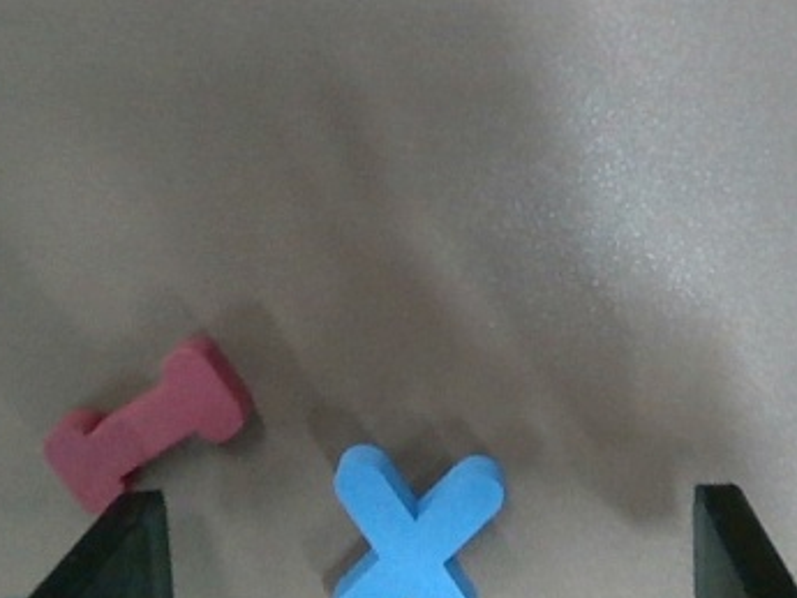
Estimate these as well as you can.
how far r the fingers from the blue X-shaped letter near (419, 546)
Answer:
Approx. 0.013 m.
